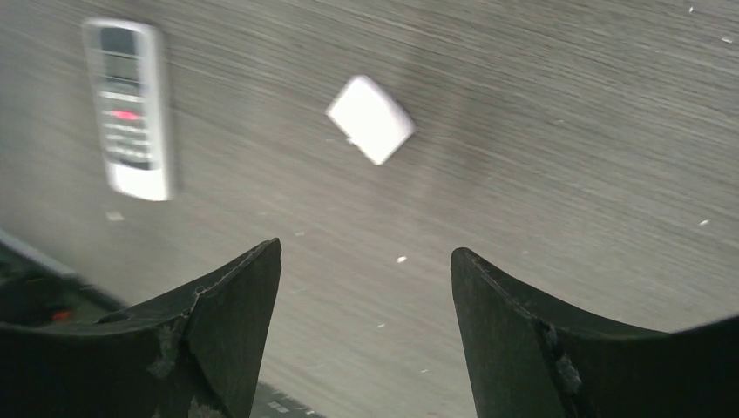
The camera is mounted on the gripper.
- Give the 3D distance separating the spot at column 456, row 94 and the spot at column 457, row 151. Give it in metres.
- Around 0.034 metres
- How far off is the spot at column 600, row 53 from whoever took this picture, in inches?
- Around 7.6 inches
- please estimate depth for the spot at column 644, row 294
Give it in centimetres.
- Around 22.3 centimetres
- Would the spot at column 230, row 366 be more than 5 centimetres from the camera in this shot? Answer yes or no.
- Yes
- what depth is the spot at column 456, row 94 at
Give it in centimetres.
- Around 22.1 centimetres
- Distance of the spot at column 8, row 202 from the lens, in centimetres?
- Around 40.1 centimetres
